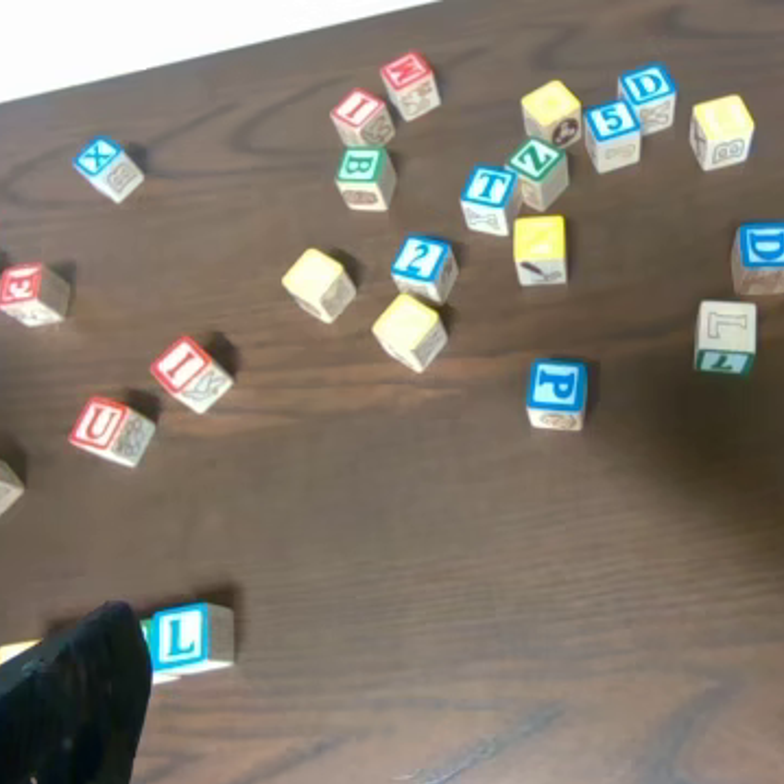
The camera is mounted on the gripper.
* **claw alignment to the yellow cube at pixel (721, 121):** right 6 in, up 2 in
* **L/R of the green-edged cube at pixel (367, 177) w.r.t. gripper:** left
* **the yellow block at pixel (551, 101) left-right relation to gripper:** right
